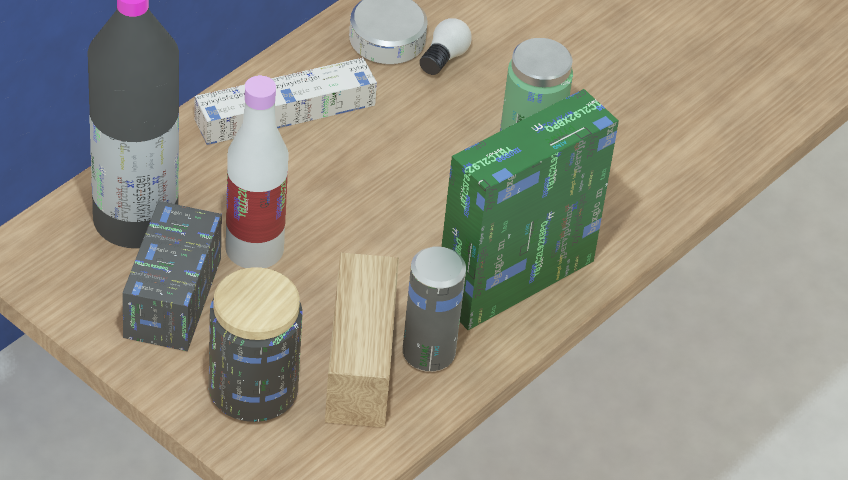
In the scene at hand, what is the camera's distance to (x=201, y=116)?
278.0cm

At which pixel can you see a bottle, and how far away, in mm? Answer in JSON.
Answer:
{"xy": [257, 182], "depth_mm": 2580}

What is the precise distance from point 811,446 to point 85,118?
1.05 meters

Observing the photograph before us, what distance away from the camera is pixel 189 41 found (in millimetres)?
3426

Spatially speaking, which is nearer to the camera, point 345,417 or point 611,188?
point 345,417

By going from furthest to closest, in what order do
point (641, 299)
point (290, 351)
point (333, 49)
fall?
point (641, 299)
point (333, 49)
point (290, 351)

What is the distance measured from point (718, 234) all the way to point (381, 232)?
1110 mm

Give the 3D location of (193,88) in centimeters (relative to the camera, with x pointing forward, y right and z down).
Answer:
(349.7, -30.7, -20.2)

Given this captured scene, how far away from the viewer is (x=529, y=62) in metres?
2.72

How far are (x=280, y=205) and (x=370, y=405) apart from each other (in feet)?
0.77

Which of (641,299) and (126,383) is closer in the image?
(126,383)

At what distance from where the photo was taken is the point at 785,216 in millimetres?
3765

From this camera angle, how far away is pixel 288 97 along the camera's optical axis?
9.167 ft

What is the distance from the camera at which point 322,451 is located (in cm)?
252.5

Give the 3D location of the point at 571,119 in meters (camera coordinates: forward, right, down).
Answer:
(2.558, 0.144, -0.117)

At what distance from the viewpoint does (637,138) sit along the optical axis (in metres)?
2.84

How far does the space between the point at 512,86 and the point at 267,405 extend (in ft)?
1.48

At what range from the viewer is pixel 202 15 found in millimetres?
3415

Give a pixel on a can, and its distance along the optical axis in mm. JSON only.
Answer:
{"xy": [388, 30], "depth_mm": 2877}
